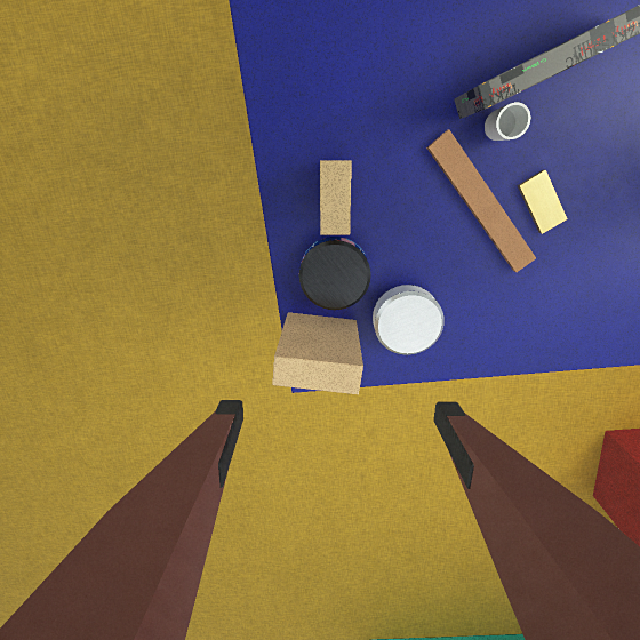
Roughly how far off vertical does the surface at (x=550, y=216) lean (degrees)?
90 degrees.
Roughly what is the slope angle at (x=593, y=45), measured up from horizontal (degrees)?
0 degrees.
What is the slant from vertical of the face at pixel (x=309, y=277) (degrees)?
90 degrees.
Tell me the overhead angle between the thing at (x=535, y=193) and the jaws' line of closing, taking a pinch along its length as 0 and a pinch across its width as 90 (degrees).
55 degrees.
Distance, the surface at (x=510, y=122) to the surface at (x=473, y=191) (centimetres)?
7.5 cm.
